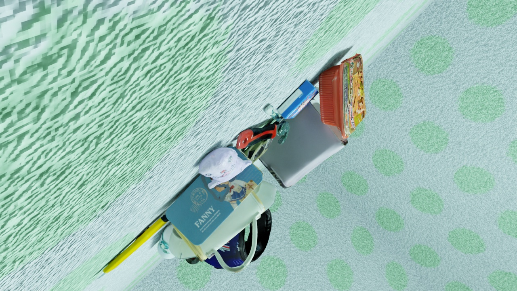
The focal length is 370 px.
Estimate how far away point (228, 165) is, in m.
0.55
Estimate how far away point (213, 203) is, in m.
0.62
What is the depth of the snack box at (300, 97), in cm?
79.3
